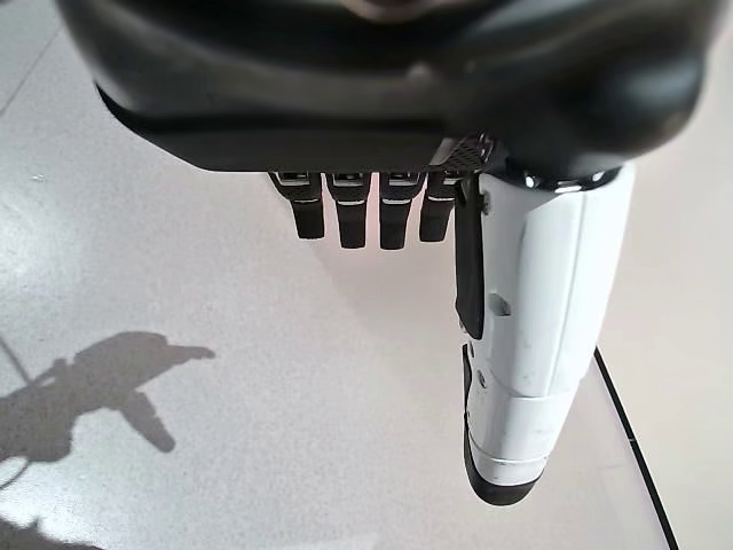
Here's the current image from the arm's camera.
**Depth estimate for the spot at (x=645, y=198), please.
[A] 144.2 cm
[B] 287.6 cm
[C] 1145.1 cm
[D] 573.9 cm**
A

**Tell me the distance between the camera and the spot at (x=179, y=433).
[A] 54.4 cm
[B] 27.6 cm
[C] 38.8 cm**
A

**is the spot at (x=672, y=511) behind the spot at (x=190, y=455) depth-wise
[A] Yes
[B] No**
A

